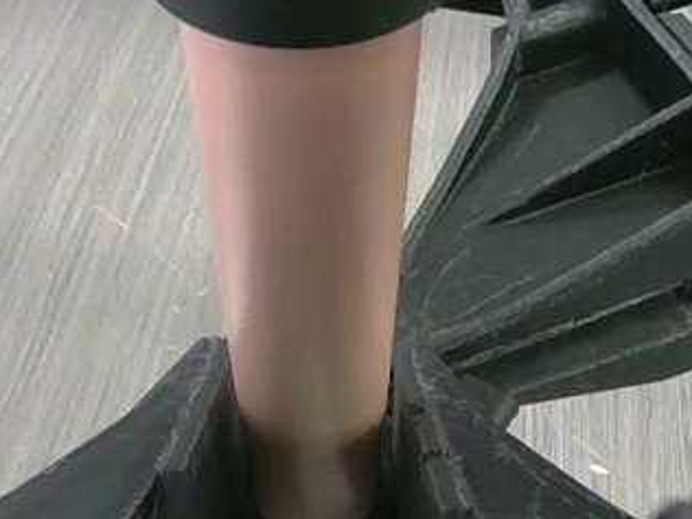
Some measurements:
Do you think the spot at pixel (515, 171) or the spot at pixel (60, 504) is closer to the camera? the spot at pixel (60, 504)
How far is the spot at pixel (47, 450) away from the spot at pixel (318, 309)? 16 inches
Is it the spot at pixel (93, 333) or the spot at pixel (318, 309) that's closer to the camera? the spot at pixel (318, 309)
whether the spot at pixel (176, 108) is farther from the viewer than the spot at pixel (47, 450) yes
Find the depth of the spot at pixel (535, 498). 3 inches
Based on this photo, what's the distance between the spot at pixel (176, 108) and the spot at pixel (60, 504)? 22 inches
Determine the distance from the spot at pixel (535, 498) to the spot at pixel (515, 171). 4 inches
